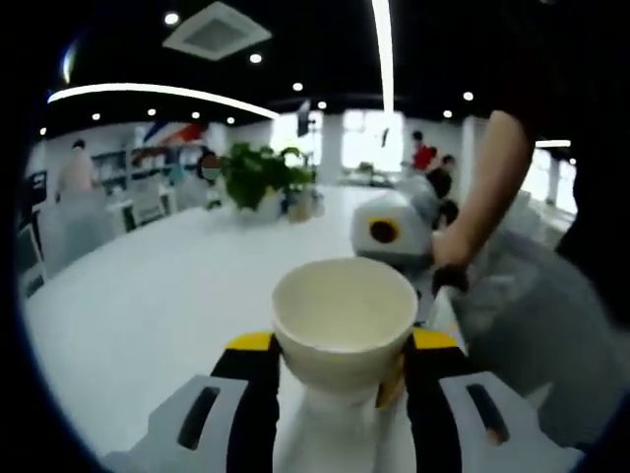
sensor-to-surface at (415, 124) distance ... 4.41 metres
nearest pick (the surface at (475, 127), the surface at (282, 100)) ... the surface at (475, 127)
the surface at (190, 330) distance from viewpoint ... 0.23 metres
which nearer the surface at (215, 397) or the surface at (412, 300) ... the surface at (215, 397)
